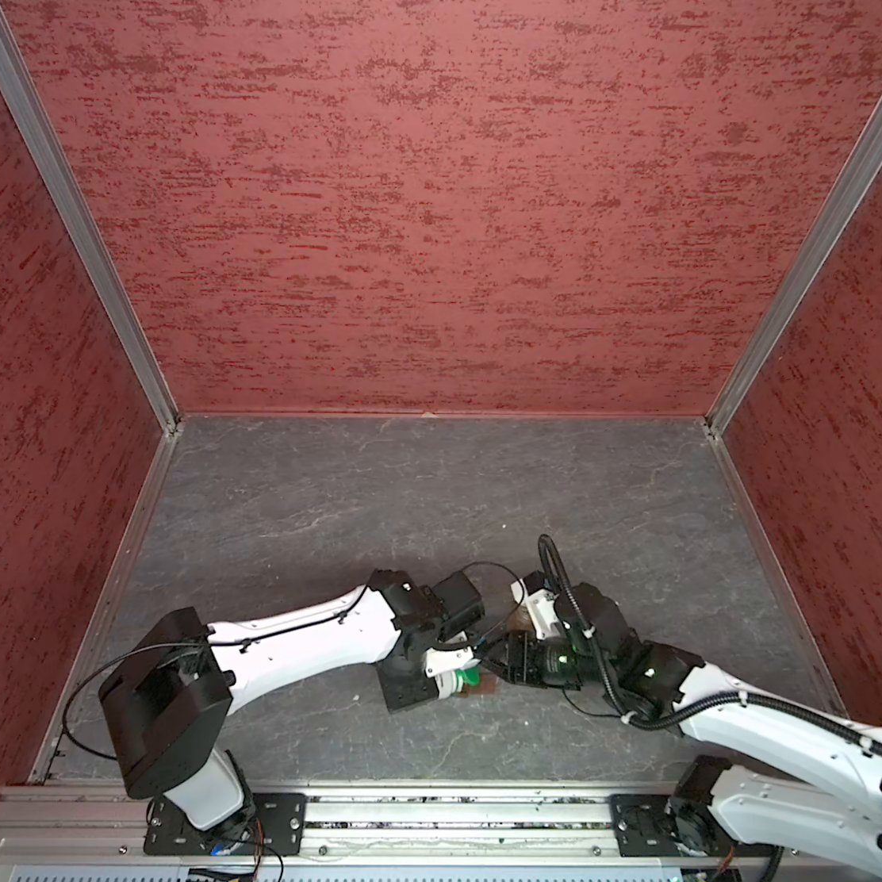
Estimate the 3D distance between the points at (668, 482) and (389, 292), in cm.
65.2
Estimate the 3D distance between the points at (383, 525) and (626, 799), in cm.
56.8
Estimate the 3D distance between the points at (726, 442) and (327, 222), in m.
0.95
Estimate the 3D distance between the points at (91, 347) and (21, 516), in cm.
33.0
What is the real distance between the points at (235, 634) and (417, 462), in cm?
72.4
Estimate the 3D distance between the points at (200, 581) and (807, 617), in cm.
106.2
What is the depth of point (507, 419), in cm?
125.1
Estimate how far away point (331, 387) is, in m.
1.22
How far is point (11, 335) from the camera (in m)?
0.80
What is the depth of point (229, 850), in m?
0.73
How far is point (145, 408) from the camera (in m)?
1.21
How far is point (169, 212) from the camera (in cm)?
92.7
